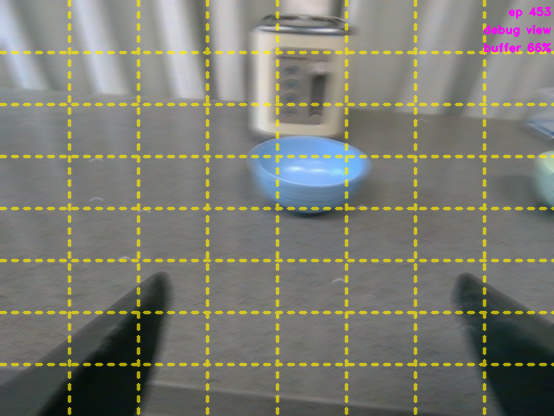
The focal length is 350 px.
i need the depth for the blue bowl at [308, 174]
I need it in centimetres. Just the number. 47.0
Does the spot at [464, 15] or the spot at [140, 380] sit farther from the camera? spot at [464, 15]
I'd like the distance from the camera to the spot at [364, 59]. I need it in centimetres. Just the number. 73.7
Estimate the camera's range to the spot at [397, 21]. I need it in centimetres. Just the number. 70.6
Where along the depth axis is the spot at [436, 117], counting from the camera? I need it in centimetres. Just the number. 78.8
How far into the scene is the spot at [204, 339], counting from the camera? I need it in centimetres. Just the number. 26.4
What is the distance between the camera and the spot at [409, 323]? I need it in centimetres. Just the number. 28.0
